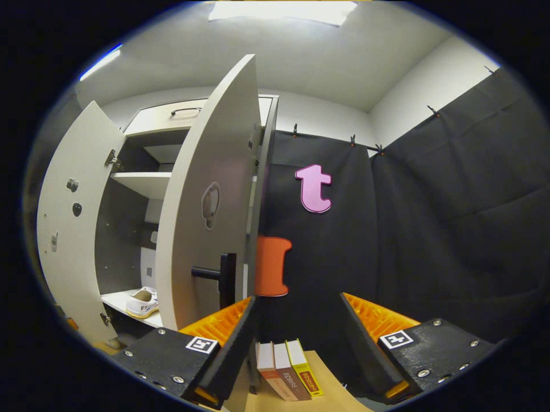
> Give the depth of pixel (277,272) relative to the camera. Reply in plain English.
Approximately 730 millimeters.
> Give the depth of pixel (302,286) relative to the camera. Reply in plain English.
Approximately 707 millimeters.
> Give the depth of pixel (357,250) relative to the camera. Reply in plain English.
Approximately 746 millimeters.
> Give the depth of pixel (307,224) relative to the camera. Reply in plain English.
Approximately 803 millimeters.
